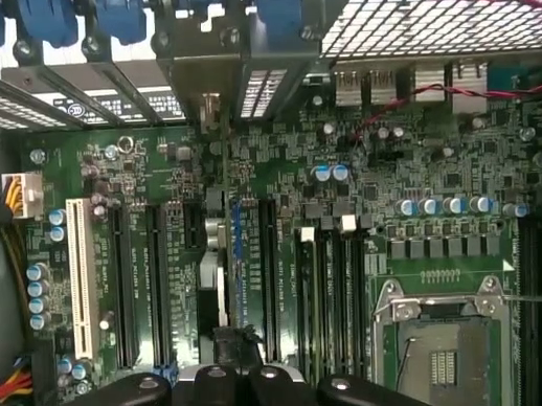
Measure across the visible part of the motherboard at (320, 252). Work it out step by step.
Real size: about 27.7 cm
Opposite edges: (27, 235), (520, 265)
Apparent size = sqrt((520 - 27)^2 + (265 - 235)^2) = 494 px
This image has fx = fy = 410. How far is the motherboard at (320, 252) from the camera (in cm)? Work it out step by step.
Distance = focal length * real size / apparent size = 410 * 27.7 / 494 = 23.0 cm
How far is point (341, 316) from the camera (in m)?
0.229
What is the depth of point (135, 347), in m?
0.232
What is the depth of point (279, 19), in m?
0.109
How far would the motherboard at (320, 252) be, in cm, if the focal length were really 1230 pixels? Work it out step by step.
Distance = focal length * real size / apparent size = 1230 * 27.7 / 494 = 69.0 cm
